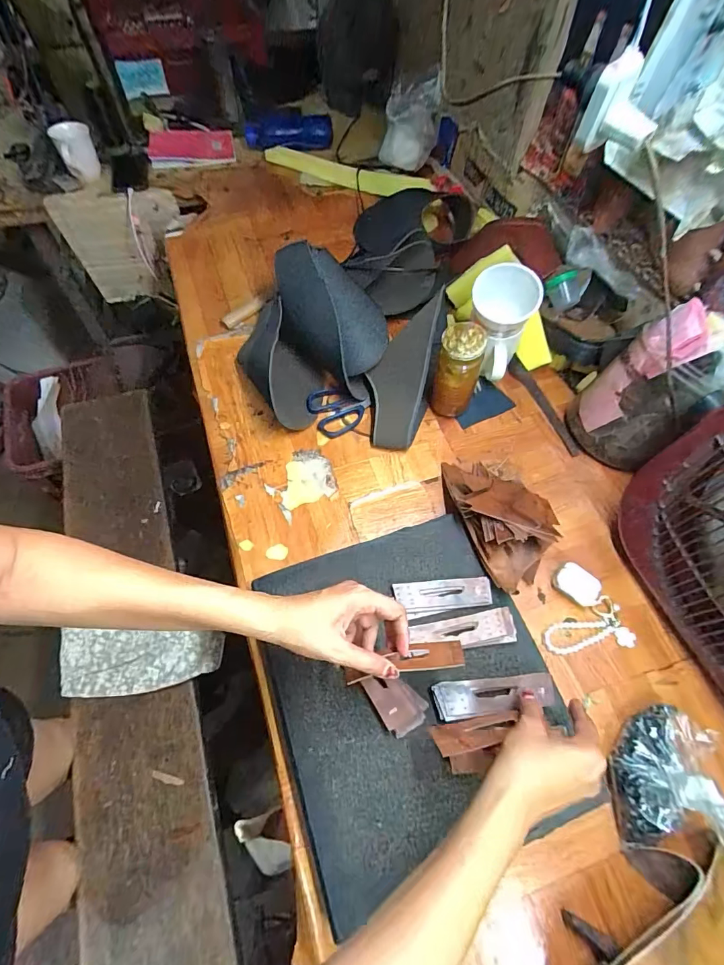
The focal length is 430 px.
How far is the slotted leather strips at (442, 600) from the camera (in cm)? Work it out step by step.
Edges: (395, 600), (491, 592)
Real size ≈ 11.4 cm
Apparent size = sqrt((491 - 395)^2 + (600 - 592)^2) = 96 px
Distance from the camera = focal length * real size / apparent size = 430 * 11.4 / 96 = 51.1 cm
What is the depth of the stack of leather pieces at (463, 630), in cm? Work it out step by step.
Edges: (410, 637), (514, 624)
Real size ≈ 11.9 cm
Apparent size = sqrt((514 - 410)^2 + (637 - 624)^2) = 105 px
Distance from the camera = focal length * real size / apparent size = 430 * 11.9 / 105 = 48.7 cm
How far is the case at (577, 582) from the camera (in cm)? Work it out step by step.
Edges: (556, 569), (600, 600)
Real size ≈ 6.7 cm
Apparent size = sqrt((600 - 556)^2 + (600 - 569)^2) = 54 px
Distance from the camera = focal length * real size / apparent size = 430 * 6.7 / 54 = 53.4 cm
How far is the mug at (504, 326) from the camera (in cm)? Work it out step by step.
Edges: (535, 273), (481, 375)
Real size ≈ 17.3 cm
Apparent size = sqrt((535 - 481)^2 + (375 - 273)^2) = 115 px
Distance from the camera = focal length * real size / apparent size = 430 * 17.3 / 115 = 64.7 cm
